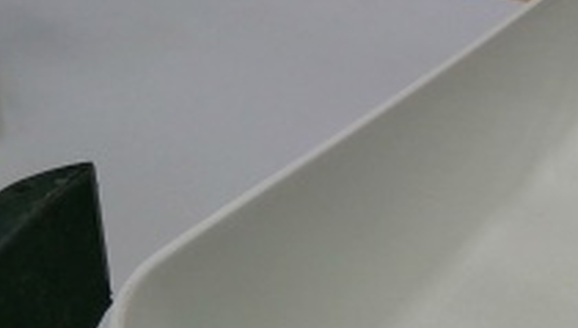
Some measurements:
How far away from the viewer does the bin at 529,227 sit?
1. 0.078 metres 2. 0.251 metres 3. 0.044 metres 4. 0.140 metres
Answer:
2. 0.251 metres
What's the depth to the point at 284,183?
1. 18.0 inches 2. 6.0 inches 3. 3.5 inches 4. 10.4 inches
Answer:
2. 6.0 inches
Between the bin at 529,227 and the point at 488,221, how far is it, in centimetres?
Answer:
1.9 centimetres
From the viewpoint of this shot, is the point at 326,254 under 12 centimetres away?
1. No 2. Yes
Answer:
1. No
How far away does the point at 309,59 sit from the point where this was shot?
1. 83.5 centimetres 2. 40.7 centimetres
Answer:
2. 40.7 centimetres
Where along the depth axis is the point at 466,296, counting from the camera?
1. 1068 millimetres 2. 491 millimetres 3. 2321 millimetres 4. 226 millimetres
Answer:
4. 226 millimetres
